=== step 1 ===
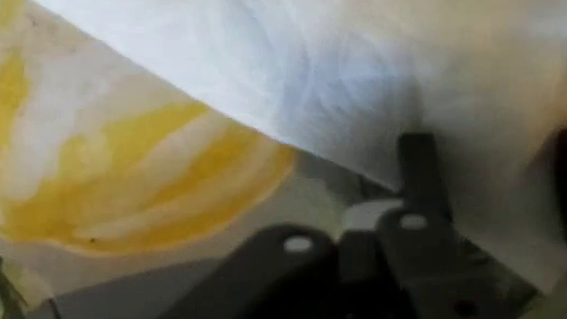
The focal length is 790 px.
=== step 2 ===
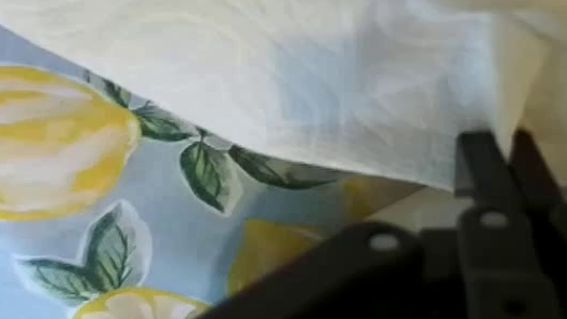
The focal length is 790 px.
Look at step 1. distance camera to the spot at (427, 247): 4.7 inches
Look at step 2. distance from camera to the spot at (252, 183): 13.0 inches
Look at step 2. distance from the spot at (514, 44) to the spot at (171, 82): 3.0 inches
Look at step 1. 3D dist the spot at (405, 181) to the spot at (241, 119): 1.7 inches
